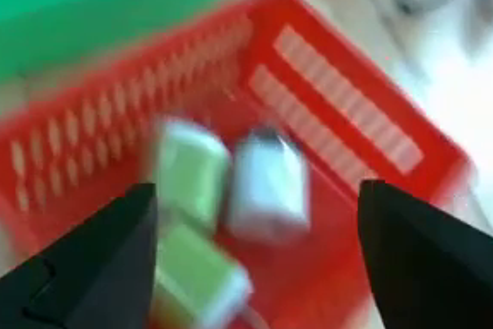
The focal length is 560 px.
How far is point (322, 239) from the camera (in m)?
0.241
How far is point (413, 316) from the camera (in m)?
0.084
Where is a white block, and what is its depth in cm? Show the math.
Location: (271, 185)
Endpoints: (267, 129), (267, 242)
Apparent size = 242 - 129 = 113 px
True size ≈ 4.5 cm
Depth = focal length × true size / apparent size = 560 × 4.5 / 113 = 22.3 cm
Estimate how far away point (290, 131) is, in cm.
26.5
